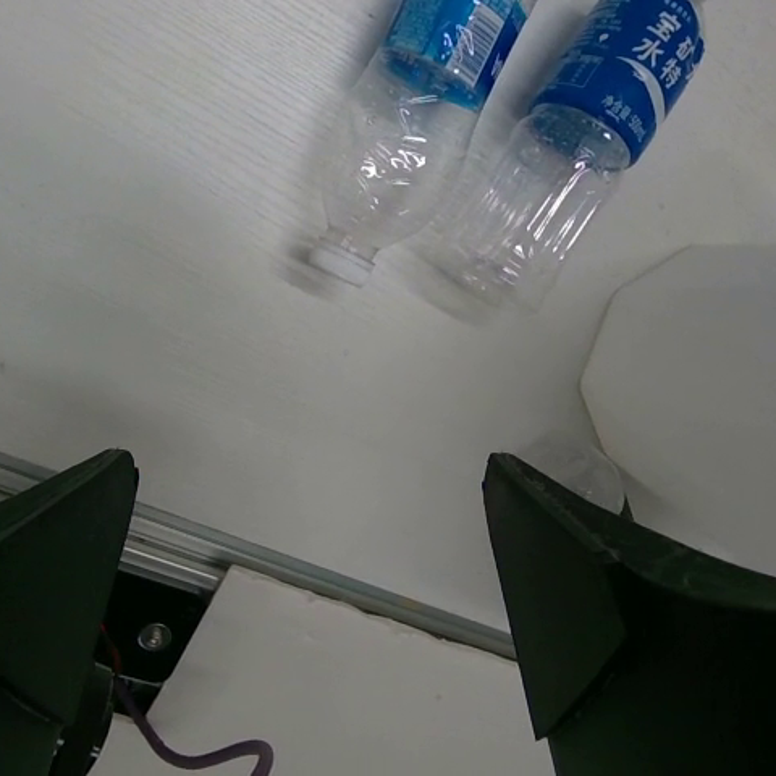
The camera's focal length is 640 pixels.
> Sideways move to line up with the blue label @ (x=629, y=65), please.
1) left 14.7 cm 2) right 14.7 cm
2
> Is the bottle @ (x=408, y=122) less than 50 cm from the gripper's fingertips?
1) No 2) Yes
2
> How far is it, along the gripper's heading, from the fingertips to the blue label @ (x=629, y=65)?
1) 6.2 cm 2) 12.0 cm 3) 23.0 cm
3
